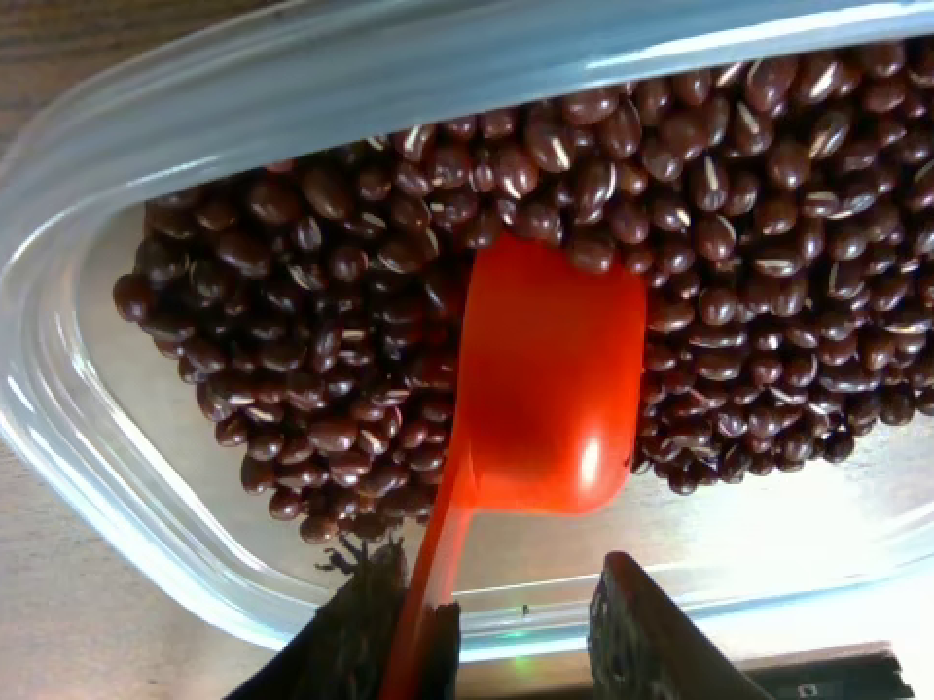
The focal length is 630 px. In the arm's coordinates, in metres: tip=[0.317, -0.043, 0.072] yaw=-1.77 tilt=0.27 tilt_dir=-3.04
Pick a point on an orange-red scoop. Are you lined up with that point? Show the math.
Orange-red scoop: at (543, 434)
Going straight down, the gripper lands at: (503, 519)
Gap right in the picture: about 0.007 m
Gap up in the picture: about 0.018 m
Picture right, in the arm's axes = (cos(yaw), sin(yaw)) = (cos(-1.77), sin(-1.77)) = (-0.198, -0.980)
Picture up, in the arm's axes = (-sin(yaw), cos(yaw)) = (0.980, -0.198)
Move = gap right * picture right + gap up * picture up = 0.007 * (-0.198, -0.980) + 0.018 * (0.980, -0.198) = (0.016, -0.010) m
New position = tip + move = (0.317, -0.043) + (0.016, -0.010) = (0.333, -0.053) m
Distance to move = sqrt(0.016^2 + (-0.010)^2) = 0.019 m
Lined up (within 0.02 m)? 0.019 < 0.02, so yes
